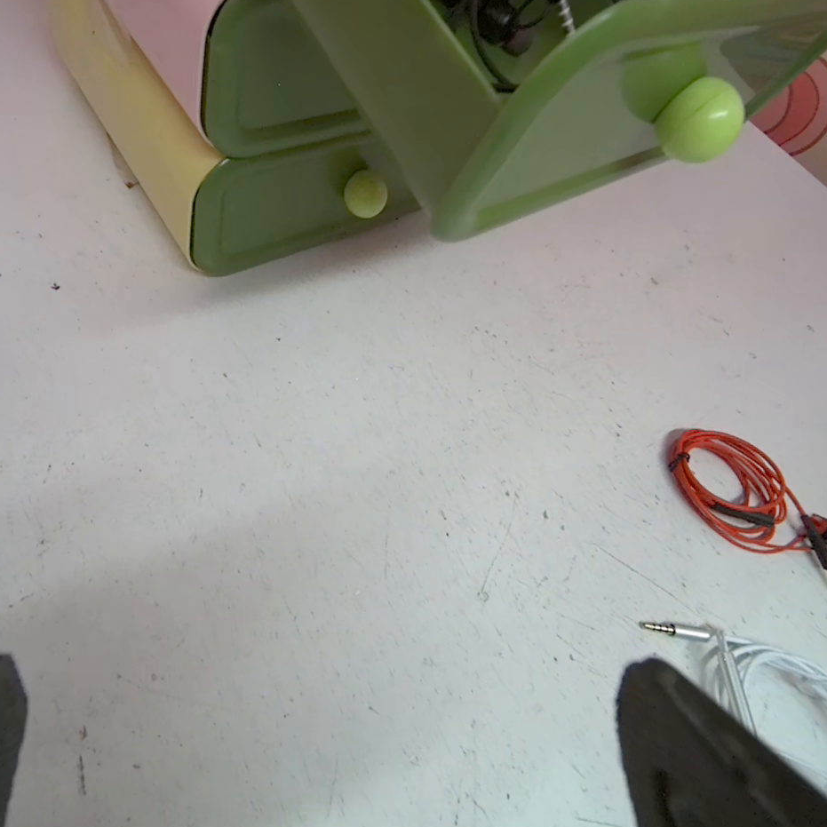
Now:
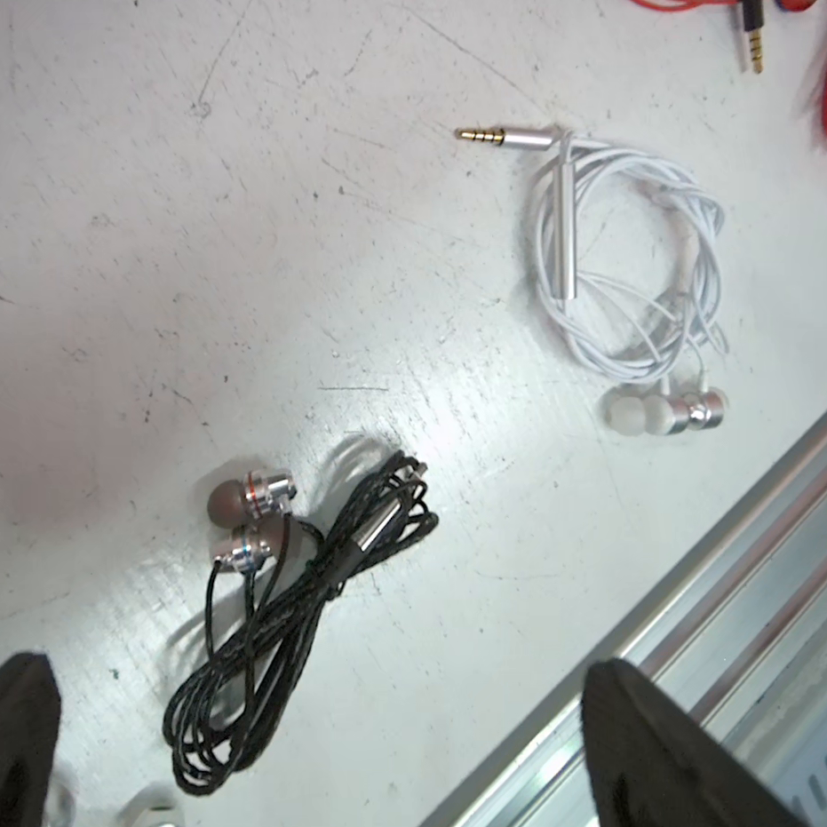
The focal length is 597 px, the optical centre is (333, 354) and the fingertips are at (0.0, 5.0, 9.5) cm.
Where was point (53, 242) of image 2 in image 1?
[402, 673]
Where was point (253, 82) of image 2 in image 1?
[511, 582]
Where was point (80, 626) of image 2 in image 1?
out of view
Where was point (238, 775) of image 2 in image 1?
out of view
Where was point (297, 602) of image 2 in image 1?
out of view
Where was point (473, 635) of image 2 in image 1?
out of view
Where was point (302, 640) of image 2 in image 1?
out of view
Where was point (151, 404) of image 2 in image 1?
[458, 809]
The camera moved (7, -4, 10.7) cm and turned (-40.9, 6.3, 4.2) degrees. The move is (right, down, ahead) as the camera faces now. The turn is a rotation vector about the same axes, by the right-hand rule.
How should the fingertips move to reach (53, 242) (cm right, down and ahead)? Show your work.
Same point in image 1: (402, 673)
Lens distortion: small
With the camera's turn undone = (402, 673) rotated by (40.9, -6.3, -4.2) degrees = (336, 215)
Disparity in x = 336 - 53 = 283 px
Pixels from centre = 336 - 333 = 3 px
Depth = (focal length · move right - pixels from centre · move ahead) / disparity = (597 · 7 - 3 · 10.7) / 283 = (4179 - 32.1) / 283 = 4146.9 / 283 = 14.7 cm
Right of the camera ≈ -6.9 cm
Down from the camera ≈ -2.6 cm
Offset = (right, down, depth) - fingertips = (-6.9, -2.6, 14.7) - (0.0, 5.0, 9.5) = (-6.9, -7.6, 5.2) cm
Would closing now pinch that exact spot? no
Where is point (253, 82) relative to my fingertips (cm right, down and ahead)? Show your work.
Same point in image 1: (511, 582)
Lens distortion: small
With the camera's turn undone = (511, 582) rotated by (40.9, -6.3, -4.2) degrees = (439, 125)
Disparity in x = 439 - 253 = 186 px
Pixels from centre = 439 - 333 = 106 px
Depth = (focal length · move right - pixels from centre · move ahead) / disparity = (597 · 7 - 106 · 10.7) / 186 = (4179 - 1134.2) / 186 = 3044.8 / 186 = 16.4 cm
Right of the camera ≈ -2.2 cm
Down from the camera ≈ -7.0 cm
Offset = (right, down, depth) - fingertips = (-2.2, -7.0, 16.4) - (0.0, 5.0, 9.5) = (-2.2, -12.0, 6.9) cm
Would closing now pinch that exact spot? no
